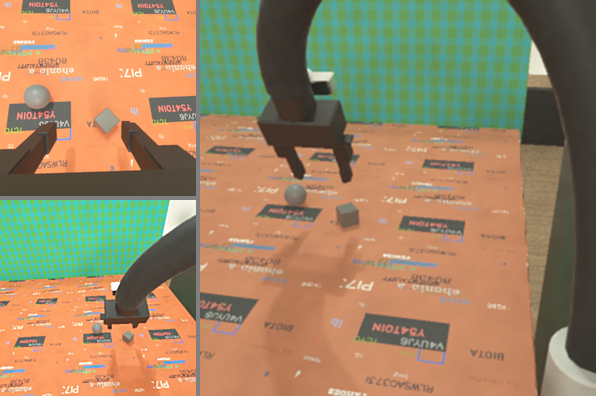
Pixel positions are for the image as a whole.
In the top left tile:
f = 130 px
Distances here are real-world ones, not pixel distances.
What distance is there between point (x=179, y=5) and point (x=80, y=170)?

approx. 42.1 cm

distance from camera to the ball near (x=36, y=96)?

approx. 18.6 cm

What is the distance between point (x=95, y=19) and the ball near (x=36, y=96), measured point to point?

approx. 21.5 cm

Judging by depth only, is the block near (x=106, y=120) nearer to the viewer than point (x=92, y=73)? Return a boolean.

true

What is the depth value of point (x=76, y=74)?

approx. 24.2 cm

If I'm looking through this camera, how far away is point (x=95, y=19)?

approx. 28.2 cm

Give me the depth of point (x=80, y=170).

approx. 19.7 cm

What's the camera depth reading for point (x=2, y=81)?

approx. 22.7 cm

